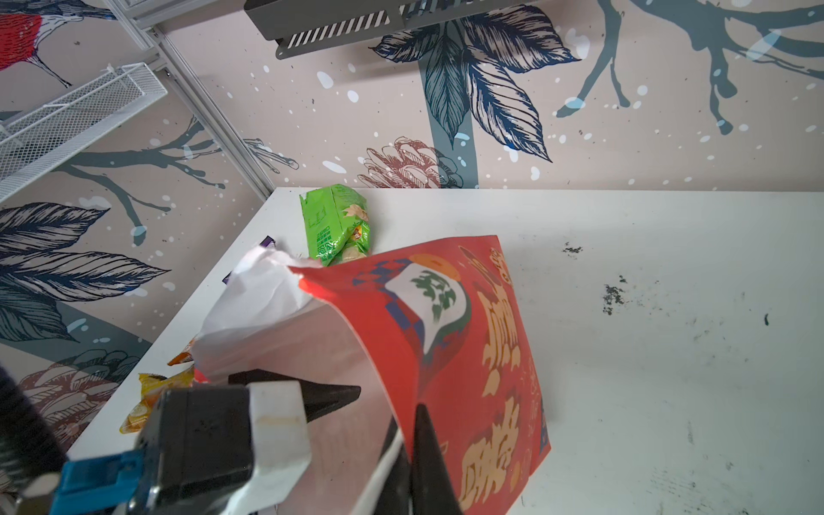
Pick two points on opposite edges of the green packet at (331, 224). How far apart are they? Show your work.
Actual size ≈ 13.2 cm
Endpoints: (305, 229), (367, 218)
Size in pixels = √((367 − 305)² + (229 − 218)²) = 63 px
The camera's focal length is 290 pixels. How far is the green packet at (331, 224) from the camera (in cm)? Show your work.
Depth = focal length × actual size ÷ size in pixels = 290 × 13.2 ÷ 63 = 60.8 cm
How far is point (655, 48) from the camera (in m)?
0.39
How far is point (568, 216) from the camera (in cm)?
51.9
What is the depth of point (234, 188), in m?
0.81
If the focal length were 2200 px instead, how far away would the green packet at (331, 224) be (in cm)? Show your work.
Depth = focal length × actual size ÷ size in pixels = 2200 × 13.2 ÷ 63 = 461.0 cm
